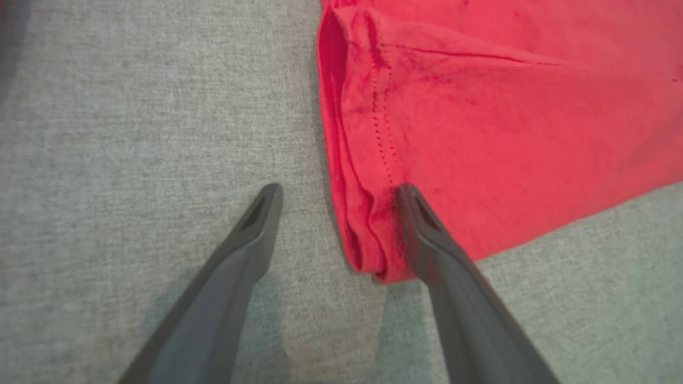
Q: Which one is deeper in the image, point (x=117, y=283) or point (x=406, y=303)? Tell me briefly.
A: Point (x=406, y=303) sits farther back.
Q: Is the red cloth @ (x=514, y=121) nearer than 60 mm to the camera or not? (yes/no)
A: No
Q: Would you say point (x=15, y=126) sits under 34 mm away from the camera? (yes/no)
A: No
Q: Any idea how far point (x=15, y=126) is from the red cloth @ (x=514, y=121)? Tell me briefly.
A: roughly 178 mm
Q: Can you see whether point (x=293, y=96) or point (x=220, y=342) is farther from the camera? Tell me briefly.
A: Point (x=293, y=96), by depth.
